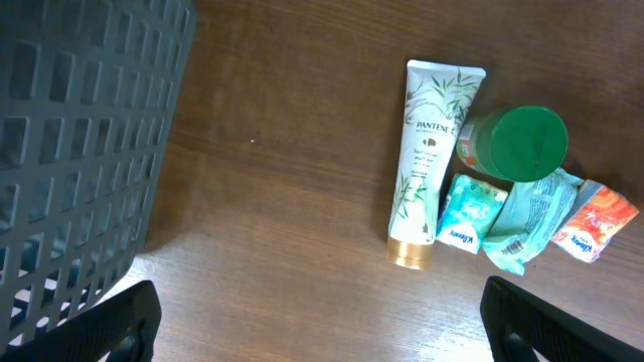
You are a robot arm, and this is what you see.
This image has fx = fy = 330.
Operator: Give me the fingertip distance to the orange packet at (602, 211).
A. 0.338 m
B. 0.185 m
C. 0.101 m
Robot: A.
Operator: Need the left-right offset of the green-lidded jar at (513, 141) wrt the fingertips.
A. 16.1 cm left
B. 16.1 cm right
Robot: B.
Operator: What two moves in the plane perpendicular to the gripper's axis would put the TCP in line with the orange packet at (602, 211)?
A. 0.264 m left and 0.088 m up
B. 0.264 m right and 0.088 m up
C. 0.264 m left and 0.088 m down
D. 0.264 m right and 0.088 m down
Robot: D.
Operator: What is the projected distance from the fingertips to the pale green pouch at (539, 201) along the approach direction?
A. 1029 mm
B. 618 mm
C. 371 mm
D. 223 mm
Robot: D.
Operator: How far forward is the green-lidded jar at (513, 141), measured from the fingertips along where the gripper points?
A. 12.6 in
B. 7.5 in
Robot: B.
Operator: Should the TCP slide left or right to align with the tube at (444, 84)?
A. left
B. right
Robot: B.
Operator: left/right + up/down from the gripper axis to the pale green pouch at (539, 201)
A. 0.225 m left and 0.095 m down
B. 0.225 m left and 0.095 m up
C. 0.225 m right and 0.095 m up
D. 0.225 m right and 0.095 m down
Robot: D.
